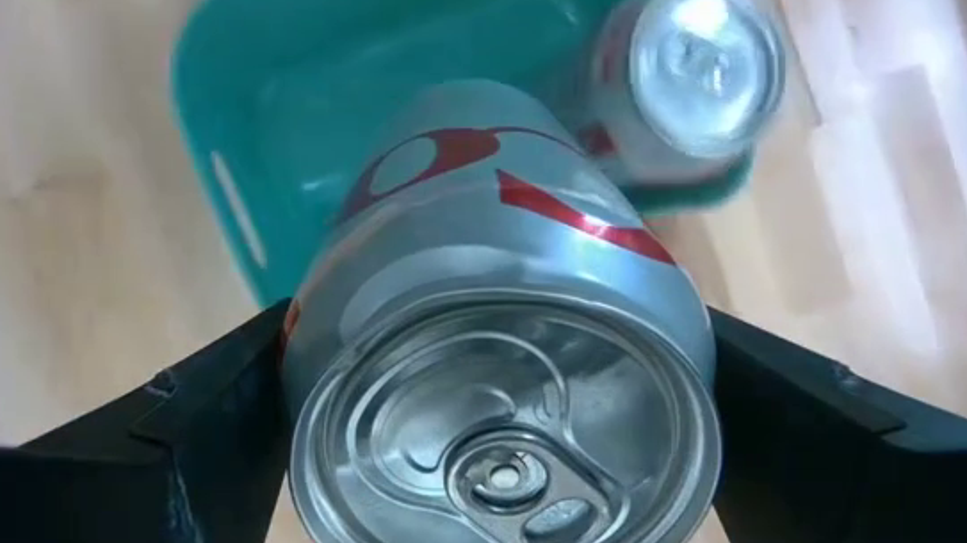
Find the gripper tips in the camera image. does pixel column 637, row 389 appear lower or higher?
lower
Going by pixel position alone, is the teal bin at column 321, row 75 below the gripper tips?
no
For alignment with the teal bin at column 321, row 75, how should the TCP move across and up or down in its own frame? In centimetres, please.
left 6.9cm and up 2.9cm
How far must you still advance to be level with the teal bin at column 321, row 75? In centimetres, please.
roughly 18.9cm
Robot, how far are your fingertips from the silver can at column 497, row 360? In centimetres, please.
roughly 4.5cm
